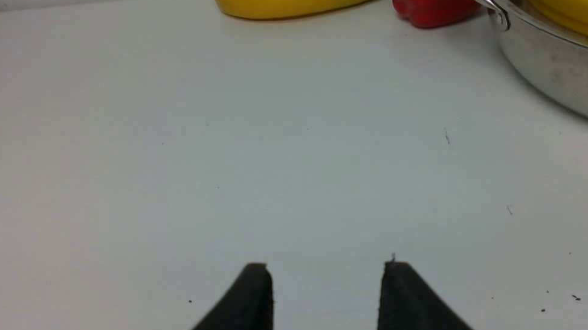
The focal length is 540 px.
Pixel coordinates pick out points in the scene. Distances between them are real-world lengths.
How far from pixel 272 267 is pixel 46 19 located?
1.248 ft

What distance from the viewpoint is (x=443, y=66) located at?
412mm

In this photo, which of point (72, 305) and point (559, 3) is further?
point (559, 3)

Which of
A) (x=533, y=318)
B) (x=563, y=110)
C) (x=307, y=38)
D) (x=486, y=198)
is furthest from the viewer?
(x=307, y=38)

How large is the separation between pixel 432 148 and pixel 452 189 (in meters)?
0.038

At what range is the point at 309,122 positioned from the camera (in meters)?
0.377

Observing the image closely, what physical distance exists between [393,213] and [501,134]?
10.0cm

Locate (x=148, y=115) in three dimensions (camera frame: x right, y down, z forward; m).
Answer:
(-0.104, -0.036, 0.398)

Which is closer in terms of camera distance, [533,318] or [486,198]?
[533,318]

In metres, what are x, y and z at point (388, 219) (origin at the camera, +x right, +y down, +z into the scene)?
(0.053, 0.031, 0.304)

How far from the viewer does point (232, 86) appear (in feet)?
1.371

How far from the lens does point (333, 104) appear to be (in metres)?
0.389

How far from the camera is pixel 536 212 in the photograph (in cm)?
29.7

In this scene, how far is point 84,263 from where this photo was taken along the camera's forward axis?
30.1 cm

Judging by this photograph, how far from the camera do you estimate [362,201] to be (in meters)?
0.316

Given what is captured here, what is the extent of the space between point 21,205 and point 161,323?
0.135m

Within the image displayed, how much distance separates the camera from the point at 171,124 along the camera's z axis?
1.273 ft

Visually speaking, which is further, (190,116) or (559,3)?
(190,116)

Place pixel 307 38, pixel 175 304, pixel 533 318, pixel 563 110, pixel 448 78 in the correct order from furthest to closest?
pixel 307 38 → pixel 448 78 → pixel 563 110 → pixel 175 304 → pixel 533 318

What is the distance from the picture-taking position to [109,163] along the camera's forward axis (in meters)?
0.363

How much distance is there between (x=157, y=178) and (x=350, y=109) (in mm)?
139

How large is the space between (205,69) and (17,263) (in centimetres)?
20.3

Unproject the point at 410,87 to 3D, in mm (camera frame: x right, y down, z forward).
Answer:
(85, -57, 396)
